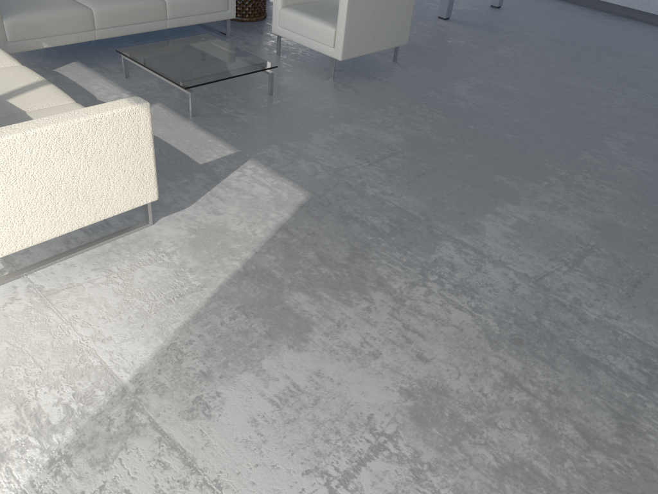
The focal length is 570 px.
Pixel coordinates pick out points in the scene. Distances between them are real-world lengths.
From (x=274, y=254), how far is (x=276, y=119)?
1.39 m

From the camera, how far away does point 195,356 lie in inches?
76.8

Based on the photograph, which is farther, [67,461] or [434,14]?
[434,14]

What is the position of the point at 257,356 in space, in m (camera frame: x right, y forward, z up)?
(-0.25, 1.98, -0.38)

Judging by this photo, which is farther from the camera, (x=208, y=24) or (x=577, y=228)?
(x=208, y=24)

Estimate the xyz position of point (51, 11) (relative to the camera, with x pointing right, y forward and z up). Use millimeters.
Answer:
(-1776, 3649, 1504)

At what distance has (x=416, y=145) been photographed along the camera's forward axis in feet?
11.3

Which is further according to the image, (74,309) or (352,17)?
(352,17)

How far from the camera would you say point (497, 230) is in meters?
2.78

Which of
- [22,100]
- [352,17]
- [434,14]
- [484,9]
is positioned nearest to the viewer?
[22,100]

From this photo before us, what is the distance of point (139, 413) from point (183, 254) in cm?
80

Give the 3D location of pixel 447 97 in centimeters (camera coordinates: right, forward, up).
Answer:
(86, 416, 109)

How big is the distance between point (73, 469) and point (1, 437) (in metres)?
0.25

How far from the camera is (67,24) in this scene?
12.3 feet

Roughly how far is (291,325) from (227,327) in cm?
23

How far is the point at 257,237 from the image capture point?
254 cm

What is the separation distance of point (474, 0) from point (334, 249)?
551 centimetres

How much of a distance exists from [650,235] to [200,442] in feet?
7.95

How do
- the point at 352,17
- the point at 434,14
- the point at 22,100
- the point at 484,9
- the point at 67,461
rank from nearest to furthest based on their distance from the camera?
the point at 67,461, the point at 22,100, the point at 352,17, the point at 434,14, the point at 484,9

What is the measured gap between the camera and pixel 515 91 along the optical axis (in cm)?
441

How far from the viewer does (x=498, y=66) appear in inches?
191

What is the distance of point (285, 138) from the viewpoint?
3.35 meters

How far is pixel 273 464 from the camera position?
165 cm
